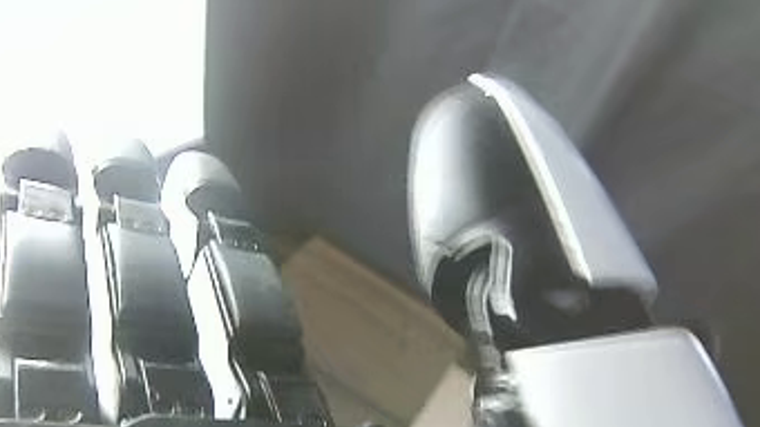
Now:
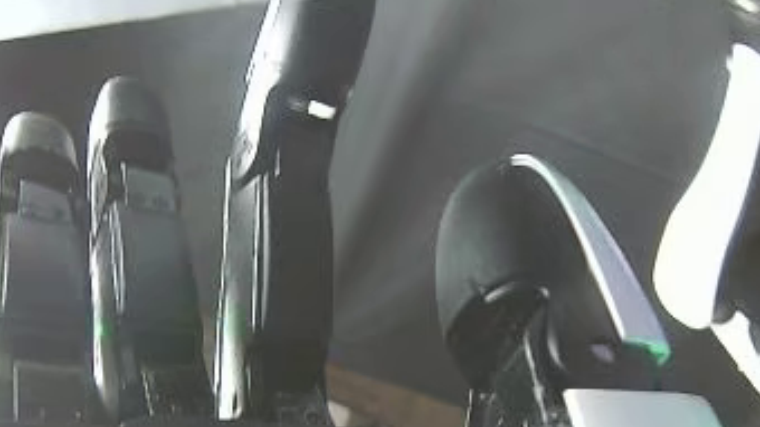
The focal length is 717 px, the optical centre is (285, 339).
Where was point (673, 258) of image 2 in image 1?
out of view
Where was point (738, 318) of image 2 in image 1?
out of view
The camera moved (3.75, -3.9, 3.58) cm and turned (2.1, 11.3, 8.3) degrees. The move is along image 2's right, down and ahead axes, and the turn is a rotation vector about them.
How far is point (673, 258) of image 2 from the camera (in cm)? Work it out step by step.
Match in image 1: out of view, so can't triangulate
Estimated depth ≈ 52.1 cm
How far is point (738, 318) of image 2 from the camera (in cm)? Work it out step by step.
Match in image 1: out of view, so can't triangulate
Estimated depth ≈ 51.4 cm
